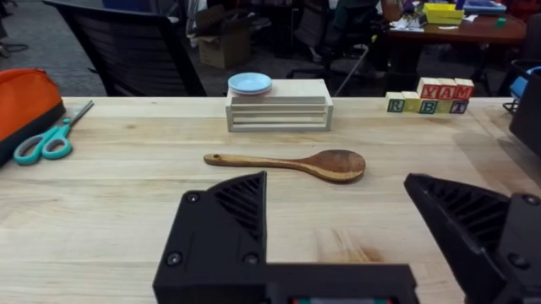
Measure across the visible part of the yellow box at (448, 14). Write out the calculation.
True size ~ 18.3 cm
Endpoints: (425, 14), (463, 14)
Apparent size = 463 - 425 = 38 px
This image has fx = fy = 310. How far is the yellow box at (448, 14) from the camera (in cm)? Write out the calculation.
Depth = focal length * true size / apparent size = 310 * 18.3 / 38 = 149.3 cm
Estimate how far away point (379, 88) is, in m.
2.741
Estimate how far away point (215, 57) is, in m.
3.089
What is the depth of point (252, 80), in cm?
57.2
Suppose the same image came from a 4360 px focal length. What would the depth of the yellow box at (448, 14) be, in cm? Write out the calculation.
Depth = focal length * true size / apparent size = 4360 * 18.3 / 38 = 2099.7 cm
